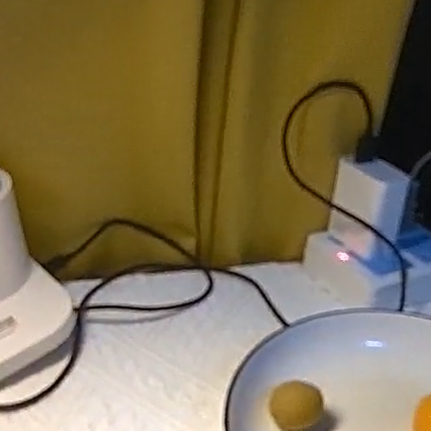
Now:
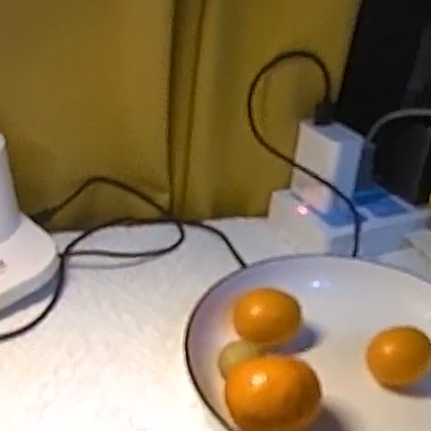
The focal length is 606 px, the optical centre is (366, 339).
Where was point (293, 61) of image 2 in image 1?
[333, 92]
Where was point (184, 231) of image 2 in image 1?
[212, 280]
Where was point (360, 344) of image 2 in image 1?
[407, 414]
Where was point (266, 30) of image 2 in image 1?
[303, 56]
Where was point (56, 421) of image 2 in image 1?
out of view
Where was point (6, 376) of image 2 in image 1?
out of view
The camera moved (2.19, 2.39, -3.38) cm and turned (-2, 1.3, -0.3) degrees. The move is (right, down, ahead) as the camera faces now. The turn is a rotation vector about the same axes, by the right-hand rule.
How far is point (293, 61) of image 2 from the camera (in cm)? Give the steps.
Same point in image 1: (333, 92)
Lens distortion: too large to triangulate
Depth ≈ 37.4 cm
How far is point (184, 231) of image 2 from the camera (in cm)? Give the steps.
Same point in image 1: (212, 280)
Lens distortion: too large to triangulate
Depth ≈ 41.9 cm
